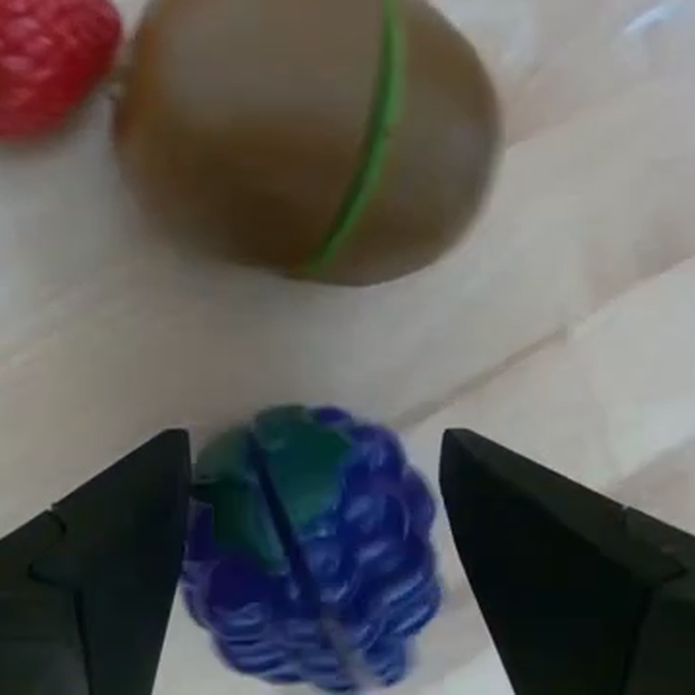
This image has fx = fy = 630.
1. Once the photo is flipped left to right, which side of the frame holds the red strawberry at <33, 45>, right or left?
Right.
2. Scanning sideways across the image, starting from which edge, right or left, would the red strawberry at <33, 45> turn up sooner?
Left.
